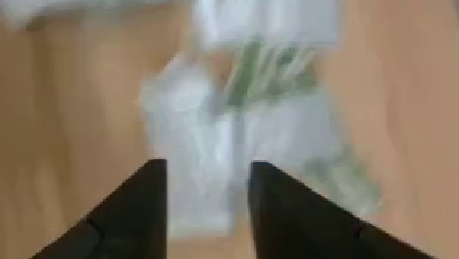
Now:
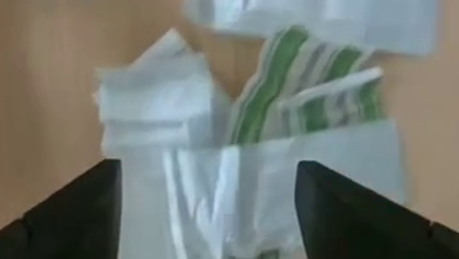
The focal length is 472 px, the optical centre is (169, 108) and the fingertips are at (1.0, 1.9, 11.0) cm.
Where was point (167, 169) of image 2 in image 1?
[185, 138]
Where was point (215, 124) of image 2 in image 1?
[213, 105]
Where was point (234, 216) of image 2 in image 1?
[230, 161]
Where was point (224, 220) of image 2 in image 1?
[224, 164]
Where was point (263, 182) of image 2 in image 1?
[247, 137]
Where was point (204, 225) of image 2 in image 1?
[211, 169]
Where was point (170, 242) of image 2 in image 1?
[192, 183]
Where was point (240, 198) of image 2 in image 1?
[233, 150]
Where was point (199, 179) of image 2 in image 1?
[205, 142]
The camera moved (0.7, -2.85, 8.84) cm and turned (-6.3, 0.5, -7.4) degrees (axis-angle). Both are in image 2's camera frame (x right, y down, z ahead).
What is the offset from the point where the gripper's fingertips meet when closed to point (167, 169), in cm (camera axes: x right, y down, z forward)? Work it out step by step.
In image 1: (185, 138)
Lens distortion: small
Corrected for the turn = (185, 138) rotated by (6.3, -0.5, 7.4) degrees = (180, 88)
Disparity in y = 88 - 169 = -81 px
Pixels from centre = 88 - 108 = -20 px
Depth = (focal length × move down - pixels from centre × move ahead) / disparity = (472 × (-2.85) - (-20) × 8.84) / (-81) = (-1345.2 - (-176.8)) / (-81) = -1168.4 / (-81) = 14.4 cm
Right of the camera = (x - centre x) × depth / focal length = (167 - 169) × 14.4 / 472 = -0.1 cm
Down from the camera = (y - centre y) × depth / focal length = (169 - 108) × 14.4 / 472 = 1.9 cm
From the fingertips = (right, down, depth) - fingertips = (-0.1, 1.9, 14.4) - (1.0, 1.9, 11.0) = (-1.1, 0.0, 3.4) cm
Would closing now pinch that exact spot? no
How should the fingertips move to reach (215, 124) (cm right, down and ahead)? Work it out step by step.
In image 1: (213, 105)
Lens distortion: small
Corrected for the turn = (213, 105) rotated by (6.3, -0.5, 7.4) degrees = (212, 59)
Disparity in y = 59 - 124 = -65 px
Pixels from centre = 59 - 108 = -49 px
Depth = (focal length × move down - pixels from centre × move ahead) / disparity = (472 × (-2.85) - (-49) × 8.84) / (-65) = (-1345.2 - (-433.16)) / (-65) = -912.04 / (-65) = 14.0 cm
Right of the camera = (x - centre x) × depth / focal length = (215 - 169) × 14.0 / 472 = 1.4 cm
Down from the camera = (y - centre y) × depth / focal length = (124 - 108) × 14.0 / 472 = 0.5 cm
From the fingertips = (right, down, depth) - fingertips = (1.4, 0.5, 14.0) - (1.0, 1.9, 11.0) = (0.4, -1.4, 3.0) cm
Would closing now pinch that exact spot? no
